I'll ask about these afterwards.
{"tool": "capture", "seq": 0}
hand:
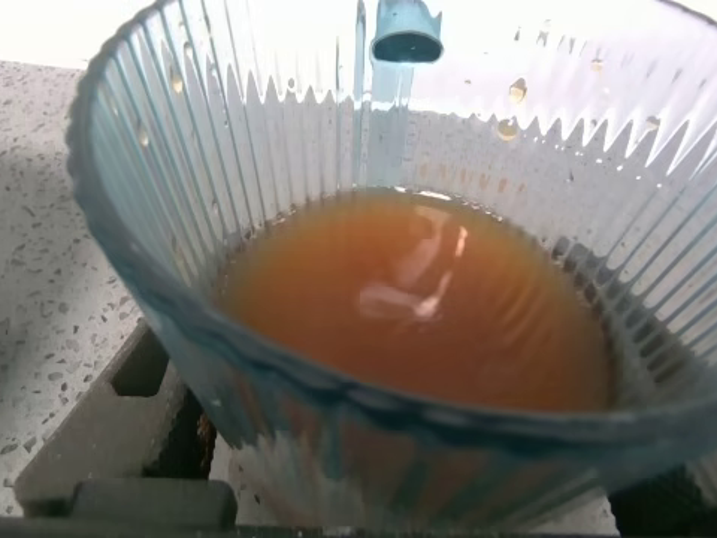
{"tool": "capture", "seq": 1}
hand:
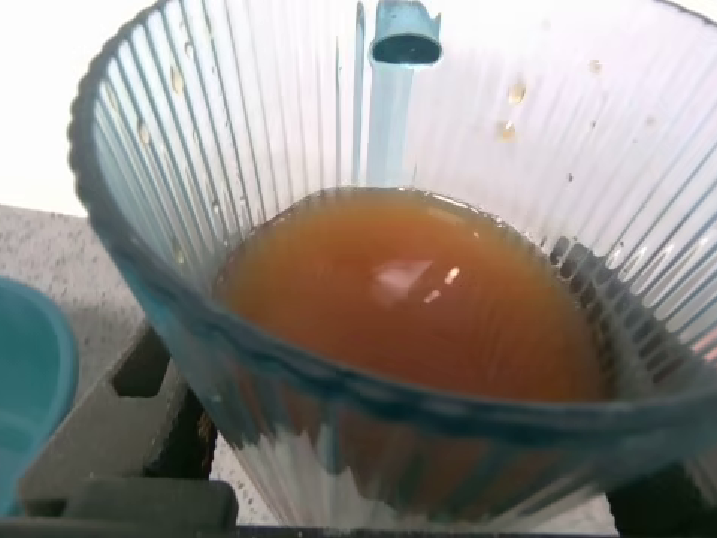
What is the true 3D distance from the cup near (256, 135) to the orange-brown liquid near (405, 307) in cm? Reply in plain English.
5.3 cm

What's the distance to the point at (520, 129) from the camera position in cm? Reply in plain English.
It's 12.8 cm away.

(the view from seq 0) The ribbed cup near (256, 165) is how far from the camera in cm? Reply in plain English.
It's 11.7 cm away.

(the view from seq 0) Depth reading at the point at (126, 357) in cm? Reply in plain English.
7.9 cm, roughly.

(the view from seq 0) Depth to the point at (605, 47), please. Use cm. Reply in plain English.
Its depth is about 10.6 cm.

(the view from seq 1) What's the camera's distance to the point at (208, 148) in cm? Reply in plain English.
Depth: 10.1 cm.

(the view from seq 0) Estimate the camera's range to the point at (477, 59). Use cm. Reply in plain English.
Around 12.1 cm.

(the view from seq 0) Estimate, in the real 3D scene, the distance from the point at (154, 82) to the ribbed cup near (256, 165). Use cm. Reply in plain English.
About 3.7 cm, straight-line.

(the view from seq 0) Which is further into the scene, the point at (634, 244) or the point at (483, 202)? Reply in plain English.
Farther: the point at (483, 202)

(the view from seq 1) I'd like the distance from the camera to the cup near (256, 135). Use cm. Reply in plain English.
Somewhere near 11.4 cm.

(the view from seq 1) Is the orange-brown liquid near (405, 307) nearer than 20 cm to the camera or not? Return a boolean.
true

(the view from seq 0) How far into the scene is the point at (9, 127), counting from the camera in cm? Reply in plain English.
It's about 21.6 cm away.

